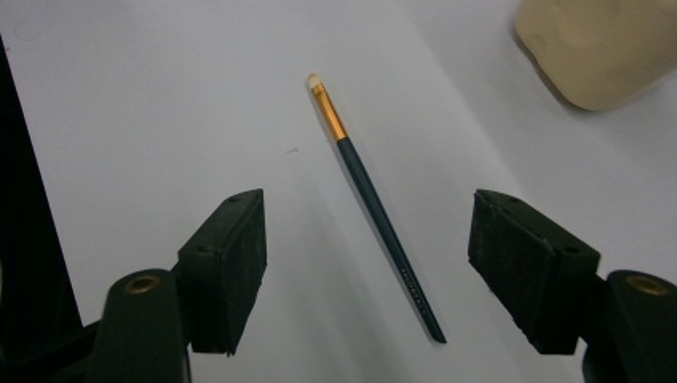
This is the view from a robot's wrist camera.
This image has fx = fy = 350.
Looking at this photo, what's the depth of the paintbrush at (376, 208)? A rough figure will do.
I'd estimate 0.17 m.
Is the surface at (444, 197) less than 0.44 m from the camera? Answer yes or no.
yes
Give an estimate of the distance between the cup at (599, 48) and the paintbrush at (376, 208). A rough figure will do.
My estimate is 0.13 m.
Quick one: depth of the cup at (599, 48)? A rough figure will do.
0.16 m.
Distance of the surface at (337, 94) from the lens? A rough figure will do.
It's roughly 0.20 m from the lens.
